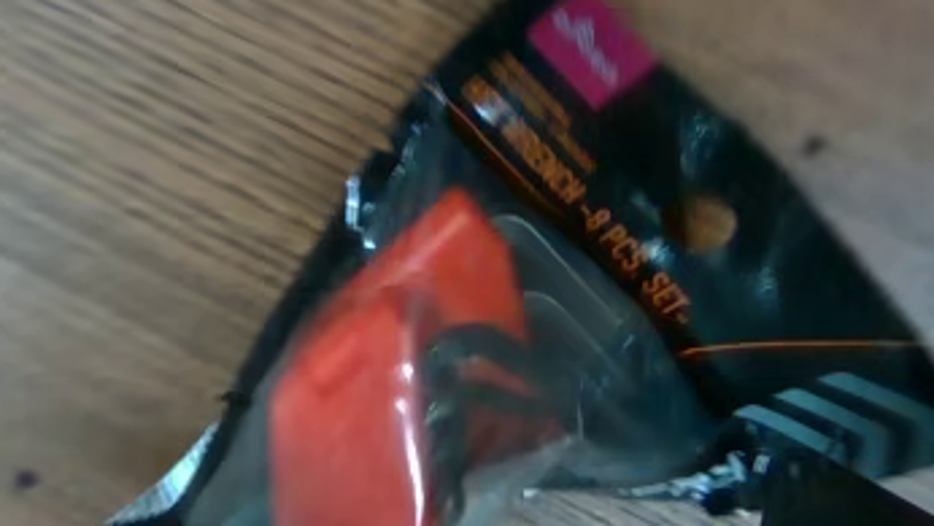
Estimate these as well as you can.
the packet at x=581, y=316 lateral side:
right
